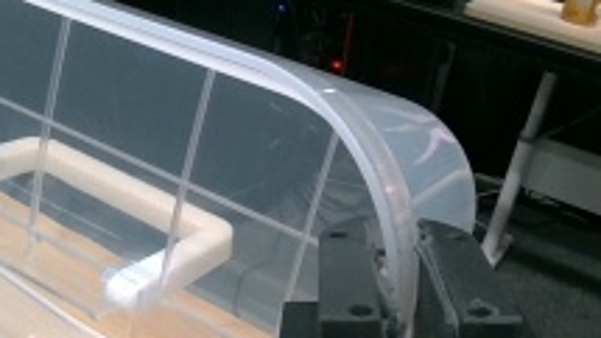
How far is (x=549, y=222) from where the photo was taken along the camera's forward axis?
1873mm

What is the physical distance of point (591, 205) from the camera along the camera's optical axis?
1476mm

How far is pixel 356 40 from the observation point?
6.393 feet

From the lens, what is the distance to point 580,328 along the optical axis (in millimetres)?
1449

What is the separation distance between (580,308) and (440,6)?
37.78 inches

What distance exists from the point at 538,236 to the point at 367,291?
1.871m

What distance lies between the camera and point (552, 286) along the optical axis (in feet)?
5.219

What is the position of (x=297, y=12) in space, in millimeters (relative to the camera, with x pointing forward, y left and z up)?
(1679, 3, 415)

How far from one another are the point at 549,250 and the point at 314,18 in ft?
3.188

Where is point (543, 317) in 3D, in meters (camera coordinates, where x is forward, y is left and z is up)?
(1.480, -0.621, -0.377)

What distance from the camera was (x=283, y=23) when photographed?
5.187 feet

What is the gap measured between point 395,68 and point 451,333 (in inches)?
71.44

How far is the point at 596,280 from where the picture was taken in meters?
1.632

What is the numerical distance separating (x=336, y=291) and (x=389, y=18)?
98.2 centimetres

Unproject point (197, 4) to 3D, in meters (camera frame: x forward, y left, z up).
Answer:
(1.528, 0.244, 0.393)

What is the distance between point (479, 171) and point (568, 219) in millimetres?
320

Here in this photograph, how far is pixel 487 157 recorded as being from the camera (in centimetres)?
194.1

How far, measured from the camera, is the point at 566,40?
929mm
